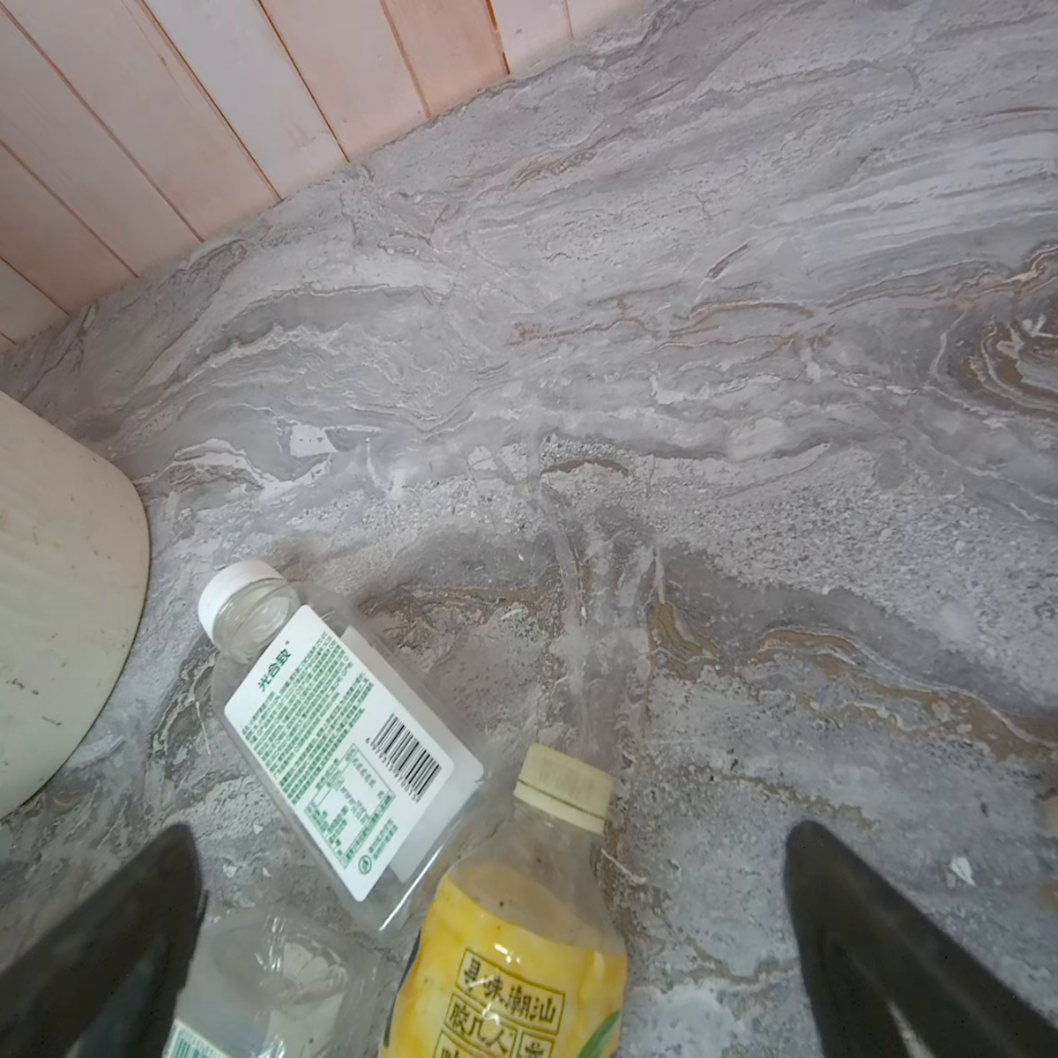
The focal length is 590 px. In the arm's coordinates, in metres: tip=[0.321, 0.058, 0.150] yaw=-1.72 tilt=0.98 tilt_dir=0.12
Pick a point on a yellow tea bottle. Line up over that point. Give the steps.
Yellow tea bottle: pixel (516, 979)
Spot straight below the gripper: (625, 842)
Gap right in the image ≈ -0.022 m
Gap up in the image ≈ -0.030 m
Image right, in the arm's axes = (cos(yaw), sin(yaw)) = (cos(-1.72), sin(-1.72)) = (-0.149, -0.989)
Image up, in the arm's axes = (-sin(yaw), cos(yaw)) = (0.989, -0.149)
Move = gap right × image right + gap up × image up = -0.022 × (-0.149, -0.989) + (-0.030) × (0.989, -0.149) = (-0.026, 0.026) m
Target = tip + move = (0.321, 0.058) + (-0.026, 0.026) = (0.295, 0.084) m
Length of the move = √((-0.026)² + 0.026²) = 0.037 m
Already lined up (within 0.02 m)? 0.037 ≥ 0.02, so no
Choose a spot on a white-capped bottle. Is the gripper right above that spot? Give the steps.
White-capped bottle: pixel (375, 769)
Spot straight below the gripper: (625, 842)
Gap right in the image ≈ -0.078 m
Gap up in the image ≈ 0.022 m
Image right, in the arm's axes = (cos(yaw), sin(yaw)) = (cos(-1.72), sin(-1.72)) = (-0.149, -0.989)
Image up, in the arm's axes = (-sin(yaw), cos(yaw)) = (0.989, -0.149)
Move = gap right × image right + gap up × image up = -0.078 × (-0.149, -0.989) + 0.022 × (0.989, -0.149) = (0.033, 0.074) m
Target = tip + move = (0.321, 0.058) + (0.033, 0.074) = (0.354, 0.132) m
Length of the move = √(0.033² + 0.074²) = 0.081 m
Lined up (within 0.02 m)? 0.081 ≥ 0.02, so no
